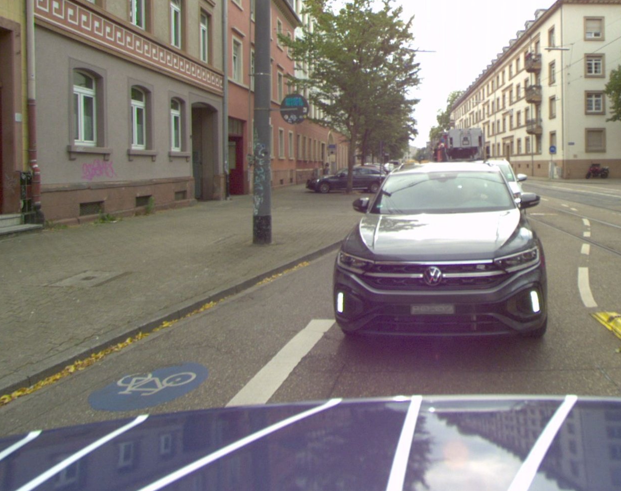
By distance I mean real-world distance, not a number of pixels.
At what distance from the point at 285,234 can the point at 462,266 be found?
26.0ft

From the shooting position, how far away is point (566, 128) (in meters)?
33.5

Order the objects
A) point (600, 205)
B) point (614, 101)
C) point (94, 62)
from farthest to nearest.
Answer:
1. point (614, 101)
2. point (600, 205)
3. point (94, 62)

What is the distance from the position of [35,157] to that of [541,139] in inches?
1664

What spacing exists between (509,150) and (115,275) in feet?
183

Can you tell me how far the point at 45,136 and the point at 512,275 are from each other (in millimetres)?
10106

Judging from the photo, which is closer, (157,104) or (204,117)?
(157,104)

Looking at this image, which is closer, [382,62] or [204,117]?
[204,117]

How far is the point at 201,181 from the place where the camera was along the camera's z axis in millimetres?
19617

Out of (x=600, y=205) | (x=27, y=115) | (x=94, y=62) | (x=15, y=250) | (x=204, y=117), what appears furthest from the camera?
(x=204, y=117)

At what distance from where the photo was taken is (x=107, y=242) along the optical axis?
1012cm

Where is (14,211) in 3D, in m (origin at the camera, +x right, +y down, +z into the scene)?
(-5.17, -0.76, 9.87)

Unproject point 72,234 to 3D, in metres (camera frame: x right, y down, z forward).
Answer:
(-4.66, -0.35, 10.95)

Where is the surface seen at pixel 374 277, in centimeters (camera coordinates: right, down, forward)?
(51, 23, 350)

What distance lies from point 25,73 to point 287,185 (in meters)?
20.4

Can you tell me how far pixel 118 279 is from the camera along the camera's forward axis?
735 cm

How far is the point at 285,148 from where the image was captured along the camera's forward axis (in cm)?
2904

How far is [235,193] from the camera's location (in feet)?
74.7

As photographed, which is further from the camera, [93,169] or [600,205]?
[600,205]

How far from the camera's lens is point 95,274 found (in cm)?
763

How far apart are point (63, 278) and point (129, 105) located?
24.0 ft

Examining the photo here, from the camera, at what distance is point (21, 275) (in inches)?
300

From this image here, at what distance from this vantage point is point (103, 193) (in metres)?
12.3
